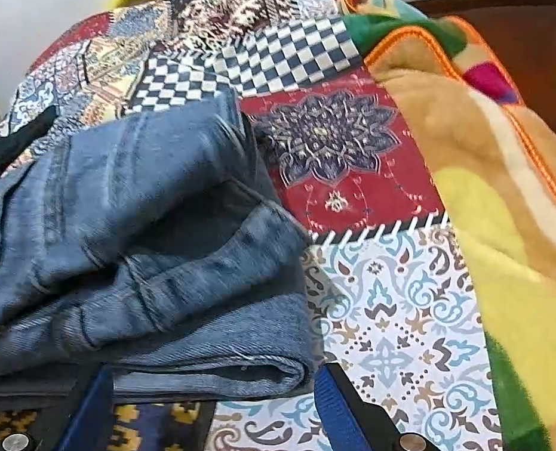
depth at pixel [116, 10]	63.9 centimetres
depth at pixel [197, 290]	13.5 centimetres
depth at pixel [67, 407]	7.2 centimetres
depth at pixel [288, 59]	36.1 centimetres
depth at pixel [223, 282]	13.9 centimetres
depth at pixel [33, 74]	61.5 centimetres
